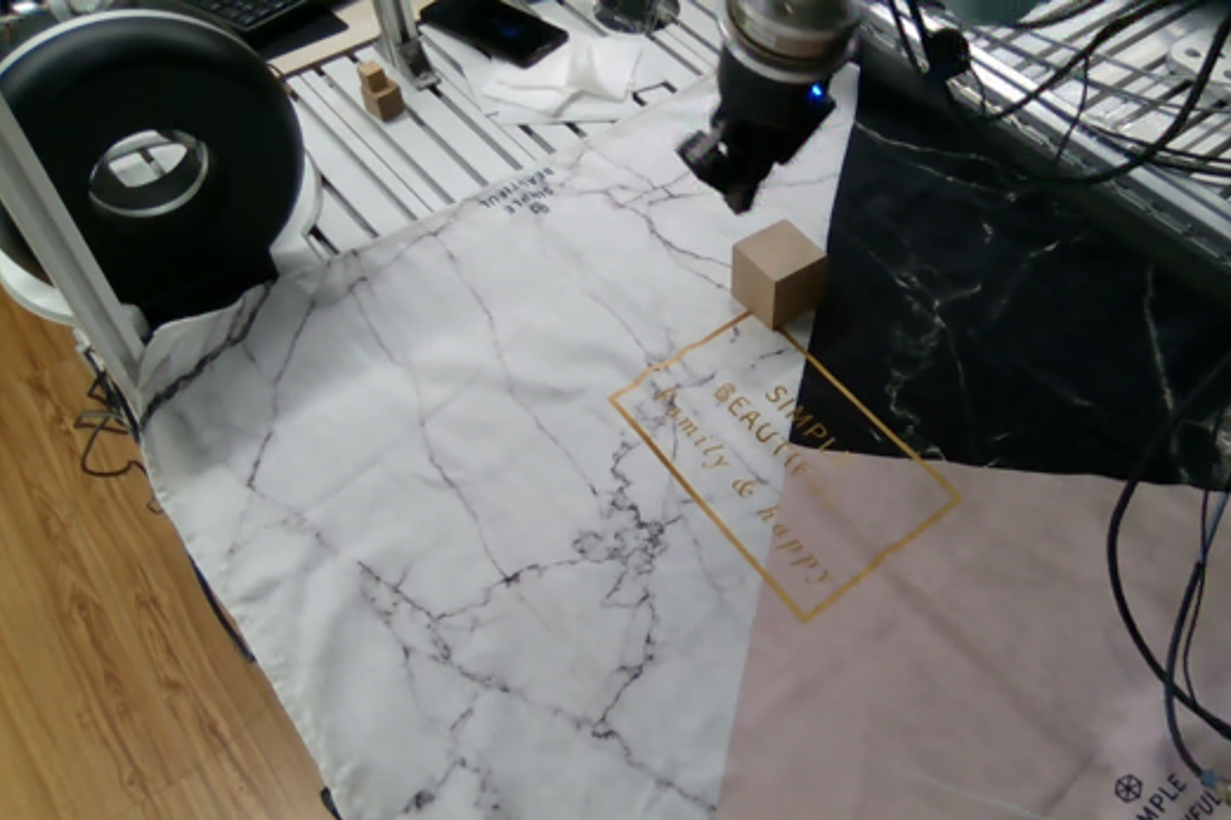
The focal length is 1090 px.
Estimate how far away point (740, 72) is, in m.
0.681
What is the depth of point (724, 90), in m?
0.705
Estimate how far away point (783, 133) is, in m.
0.750
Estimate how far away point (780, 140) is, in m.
0.757
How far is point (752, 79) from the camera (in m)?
0.677
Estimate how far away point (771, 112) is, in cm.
69.5
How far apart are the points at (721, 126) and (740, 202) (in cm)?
9.6
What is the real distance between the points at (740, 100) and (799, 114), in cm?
3.9
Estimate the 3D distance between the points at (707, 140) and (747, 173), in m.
0.059
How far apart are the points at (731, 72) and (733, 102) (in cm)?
2.1
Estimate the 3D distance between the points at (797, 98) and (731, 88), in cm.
4.4
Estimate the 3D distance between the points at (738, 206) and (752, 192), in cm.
1.7
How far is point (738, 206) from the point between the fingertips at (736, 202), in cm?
1.4
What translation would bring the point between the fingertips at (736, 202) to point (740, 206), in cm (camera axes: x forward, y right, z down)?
-1.6, 0.3, 0.7
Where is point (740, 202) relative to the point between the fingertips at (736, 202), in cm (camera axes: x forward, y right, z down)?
-1.9, 0.3, 0.4
